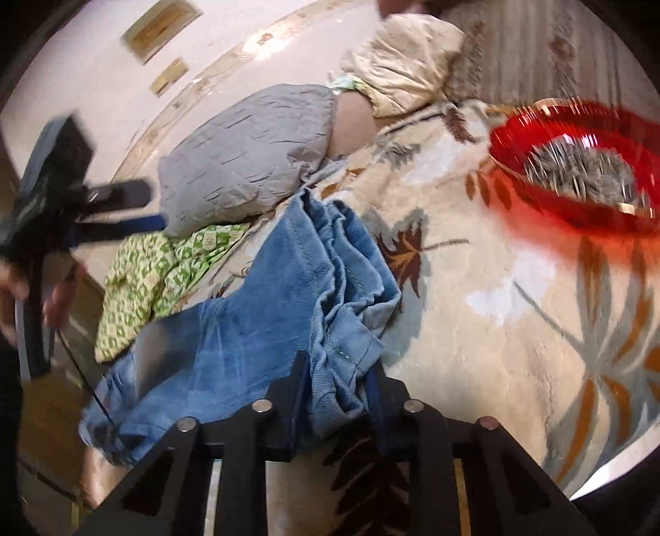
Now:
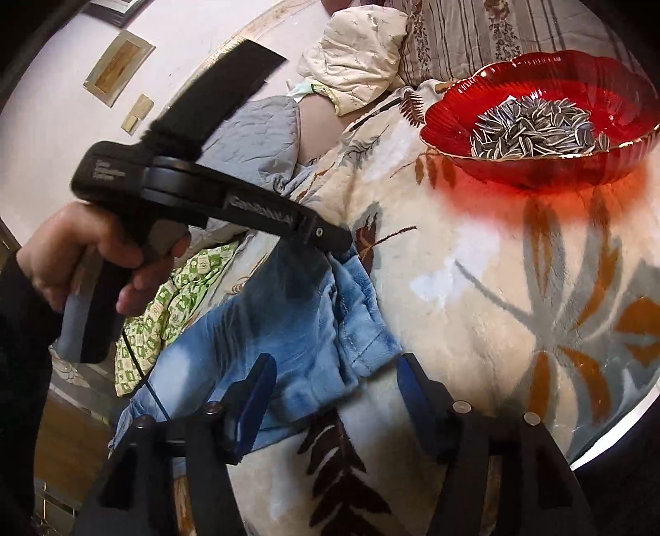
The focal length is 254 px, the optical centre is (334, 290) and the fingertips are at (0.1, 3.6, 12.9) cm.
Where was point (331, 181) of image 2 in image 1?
[366, 175]
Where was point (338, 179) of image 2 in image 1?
[375, 174]
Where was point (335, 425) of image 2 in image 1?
[373, 438]
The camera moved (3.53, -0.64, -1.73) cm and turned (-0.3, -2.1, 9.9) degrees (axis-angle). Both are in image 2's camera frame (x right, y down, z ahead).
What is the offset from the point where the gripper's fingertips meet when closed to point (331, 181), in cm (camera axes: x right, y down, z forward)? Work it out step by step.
Match in image 1: (366, 175)
Lens distortion: too large to triangulate
Depth ≈ 28.2 cm
Right of the camera ≈ -0.4 cm
Down from the camera ≈ -13.0 cm
Offset = (right, down, depth) - fingertips = (-0.4, -13.0, 28.2) - (0.1, 3.6, 12.9) = (-0.5, -16.6, 15.3) cm
Between the fingers? no
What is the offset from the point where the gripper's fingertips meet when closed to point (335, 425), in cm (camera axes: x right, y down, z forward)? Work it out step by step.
Match in image 1: (373, 438)
Lens distortion: too large to triangulate
Depth ≈ 12.7 cm
Right of the camera ≈ 0.1 cm
Down from the camera ≈ 7.5 cm
Offset = (right, down, depth) - fingertips = (0.1, 7.5, 12.7) - (0.1, 3.6, 12.9) = (0.0, 3.9, -0.2) cm
Between the fingers? no
